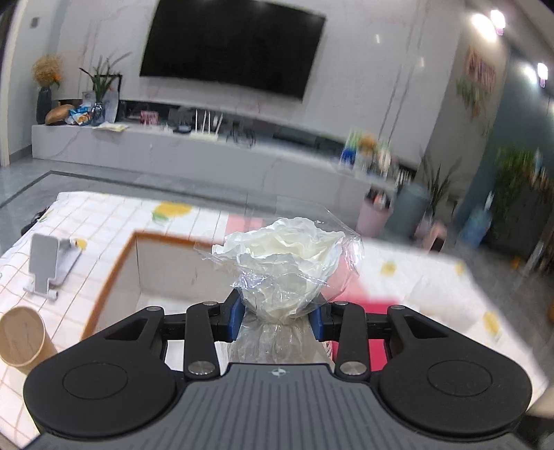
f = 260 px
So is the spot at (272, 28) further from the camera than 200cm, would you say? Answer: Nope
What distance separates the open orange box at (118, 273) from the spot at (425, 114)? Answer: 223.1cm
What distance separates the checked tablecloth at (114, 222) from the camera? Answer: 43.7cm
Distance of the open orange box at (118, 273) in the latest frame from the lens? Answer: 23.1cm
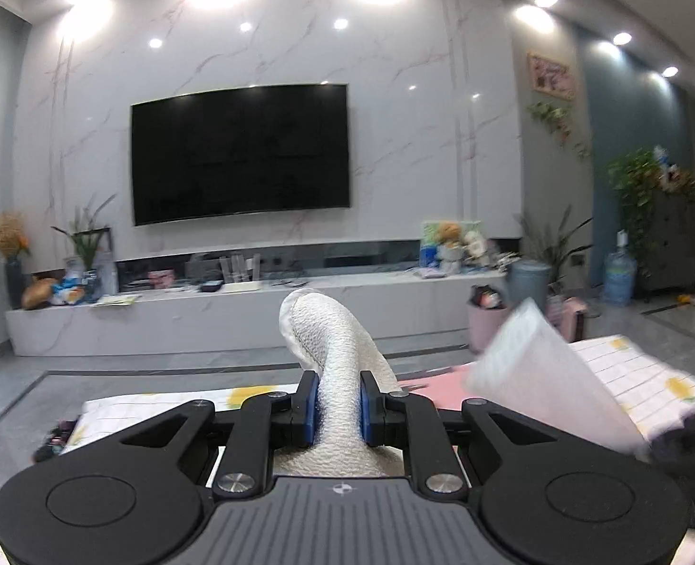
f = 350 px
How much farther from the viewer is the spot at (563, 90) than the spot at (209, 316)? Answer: 28.9cm
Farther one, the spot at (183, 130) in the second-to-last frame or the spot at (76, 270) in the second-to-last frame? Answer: The spot at (183, 130) in the second-to-last frame
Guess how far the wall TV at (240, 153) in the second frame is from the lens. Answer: 164.2cm
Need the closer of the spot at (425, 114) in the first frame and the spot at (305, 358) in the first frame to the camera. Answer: The spot at (305, 358) in the first frame
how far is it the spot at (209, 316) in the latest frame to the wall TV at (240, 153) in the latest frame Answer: 82.3cm
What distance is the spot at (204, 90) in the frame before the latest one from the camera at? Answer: 156.0cm
